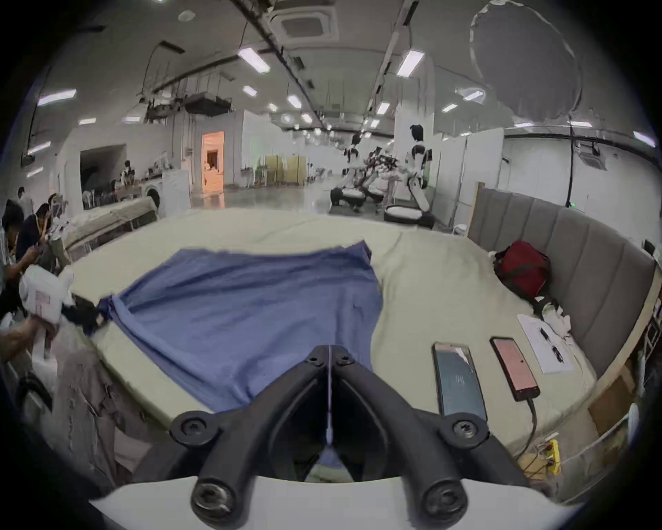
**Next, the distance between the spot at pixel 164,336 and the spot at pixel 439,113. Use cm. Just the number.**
880.0

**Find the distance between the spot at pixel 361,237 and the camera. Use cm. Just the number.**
81.9

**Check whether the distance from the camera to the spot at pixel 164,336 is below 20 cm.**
Nope

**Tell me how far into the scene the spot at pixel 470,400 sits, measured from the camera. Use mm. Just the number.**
196

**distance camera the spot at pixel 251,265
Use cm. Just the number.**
50.2

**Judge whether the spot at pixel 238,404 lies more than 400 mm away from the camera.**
Nope

